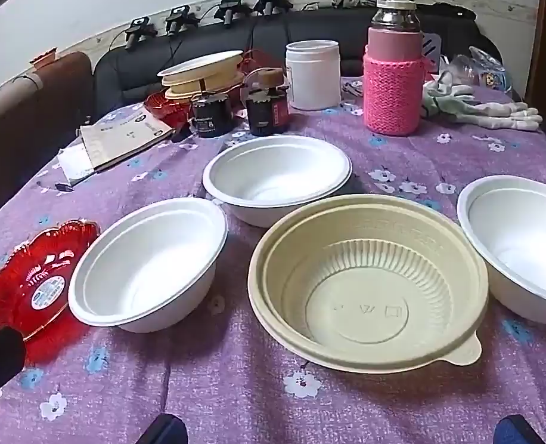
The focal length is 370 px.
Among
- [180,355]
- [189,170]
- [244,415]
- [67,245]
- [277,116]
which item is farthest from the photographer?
[277,116]

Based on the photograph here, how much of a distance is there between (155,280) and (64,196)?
1.010 ft

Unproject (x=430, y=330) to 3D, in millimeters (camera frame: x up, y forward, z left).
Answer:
(-68, 212, -101)

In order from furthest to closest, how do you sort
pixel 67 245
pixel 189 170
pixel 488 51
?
pixel 488 51
pixel 189 170
pixel 67 245

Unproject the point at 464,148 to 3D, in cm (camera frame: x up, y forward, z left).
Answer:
(10.1, 40.8, -22.8)

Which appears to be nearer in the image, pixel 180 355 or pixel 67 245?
pixel 180 355

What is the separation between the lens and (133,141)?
1.864ft

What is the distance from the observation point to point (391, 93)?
0.425 metres

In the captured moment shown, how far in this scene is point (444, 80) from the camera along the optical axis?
1.837 feet

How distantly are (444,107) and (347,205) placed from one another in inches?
13.02

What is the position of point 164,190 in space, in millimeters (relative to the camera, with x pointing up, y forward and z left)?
(40, 417, 126)

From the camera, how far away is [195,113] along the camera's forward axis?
0.530m

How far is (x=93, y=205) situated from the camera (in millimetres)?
435

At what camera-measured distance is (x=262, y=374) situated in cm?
20.9

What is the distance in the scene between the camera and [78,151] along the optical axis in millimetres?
608

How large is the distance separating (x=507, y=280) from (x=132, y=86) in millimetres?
1751

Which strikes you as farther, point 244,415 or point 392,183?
point 392,183

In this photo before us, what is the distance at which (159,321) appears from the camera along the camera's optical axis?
22.1 centimetres

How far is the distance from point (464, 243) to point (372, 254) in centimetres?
7.2

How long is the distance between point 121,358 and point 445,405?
0.717ft

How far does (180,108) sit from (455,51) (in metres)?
1.278

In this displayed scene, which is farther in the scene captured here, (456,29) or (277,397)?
(456,29)

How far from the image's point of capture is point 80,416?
201mm
